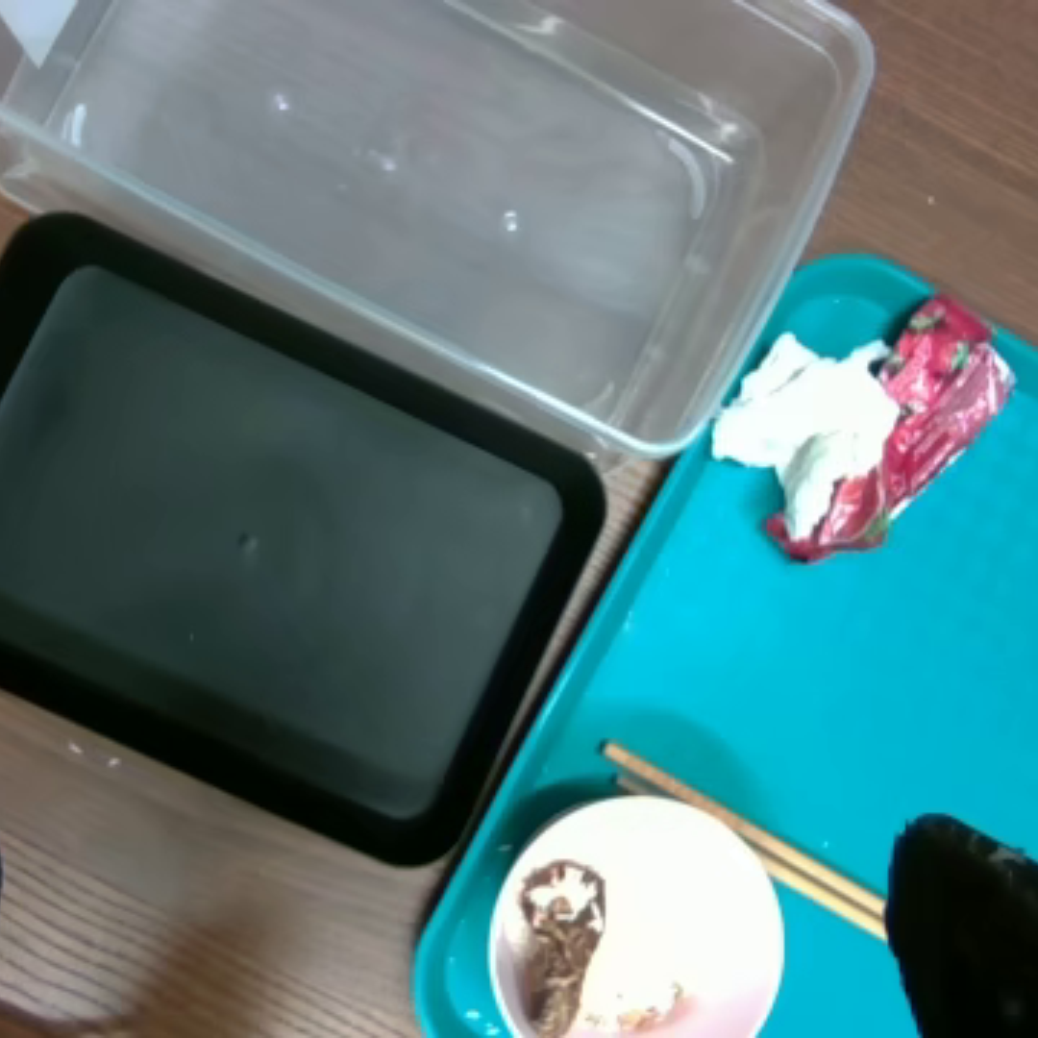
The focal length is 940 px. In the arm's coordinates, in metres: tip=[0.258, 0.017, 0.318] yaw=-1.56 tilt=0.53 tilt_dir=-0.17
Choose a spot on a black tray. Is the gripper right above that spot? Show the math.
Black tray: at (223, 537)
Spot straight below the gripper: (364, 648)
Gap right in the image: about -0.062 m
Gap up in the image: about 0.049 m
Image right, in the arm's axes = (cos(yaw), sin(yaw)) = (cos(-1.56), sin(-1.56)) = (0.011, -1.000)
Image up, in the arm's axes = (-sin(yaw), cos(yaw)) = (1.000, 0.011)
Move = gap right * image right + gap up * image up = -0.062 * (0.011, -1.000) + 0.049 * (1.000, 0.011) = (0.048, 0.063) m
Goal = tip + move = (0.258, 0.017) + (0.048, 0.063) = (0.306, 0.080) m
Length of the move = sqrt(0.048^2 + 0.063^2) = 0.079 m
Lined up (within 0.02 m)? 0.079 >= 0.02, so no
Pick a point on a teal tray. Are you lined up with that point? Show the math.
Teal tray: at (1010, 673)
Spot straight below the gripper: (364, 648)
Gap right in the image: about 0.306 m
Gap up in the image: about -0.011 m
Image right, in the arm's axes = (cos(yaw), sin(yaw)) = (cos(-1.56), sin(-1.56)) = (0.011, -1.000)
Image up, in the arm's axes = (-sin(yaw), cos(yaw)) = (1.000, 0.011)
Move = gap right * image right + gap up * image up = 0.306 * (0.011, -1.000) + (-0.011) * (1.000, 0.011) = (-0.008, -0.306) m
Goal = tip + move = (0.258, 0.017) + (-0.008, -0.306) = (0.250, -0.289) m
Length of the move = sqrt((-0.008)^2 + (-0.306)^2) = 0.306 m
Lined up (within 0.02 m)? 0.306 >= 0.02, so no
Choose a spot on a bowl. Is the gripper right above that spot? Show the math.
Bowl: at (690, 898)
Spot straight below the gripper: (364, 648)
Gap right in the image: about 0.141 m
Gap up in the image: about -0.105 m
Image right, in the arm's axes = (cos(yaw), sin(yaw)) = (cos(-1.56), sin(-1.56)) = (0.011, -1.000)
Image up, in the arm's axes = (-sin(yaw), cos(yaw)) = (1.000, 0.011)
Move = gap right * image right + gap up * image up = 0.141 * (0.011, -1.000) + (-0.105) * (1.000, 0.011) = (-0.103, -0.142) m
Goal = tip + move = (0.258, 0.017) + (-0.103, -0.142) = (0.155, -0.125) m
Length of the move = sqrt((-0.103)^2 + (-0.142)^2) = 0.175 m
Lined up (within 0.02 m)? 0.175 >= 0.02, so no
